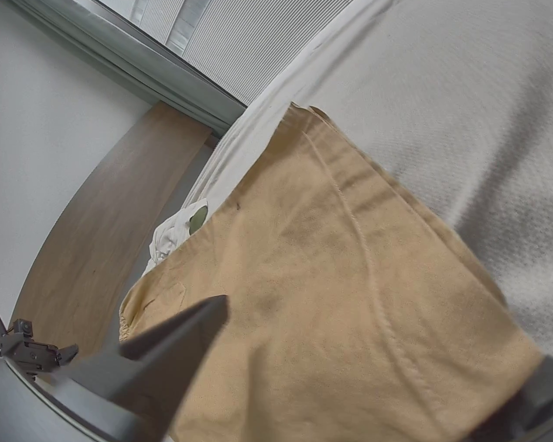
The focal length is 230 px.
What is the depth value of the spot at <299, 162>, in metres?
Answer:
roughly 0.177 metres
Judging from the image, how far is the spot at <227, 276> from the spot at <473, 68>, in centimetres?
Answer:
roughly 23.3 centimetres
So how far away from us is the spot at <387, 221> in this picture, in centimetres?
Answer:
roughly 8.6 centimetres
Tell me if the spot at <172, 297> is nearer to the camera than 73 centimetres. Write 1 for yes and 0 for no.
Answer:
1
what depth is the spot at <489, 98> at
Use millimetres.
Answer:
roughly 59 millimetres
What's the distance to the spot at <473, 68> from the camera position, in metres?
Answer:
roughly 0.069 metres
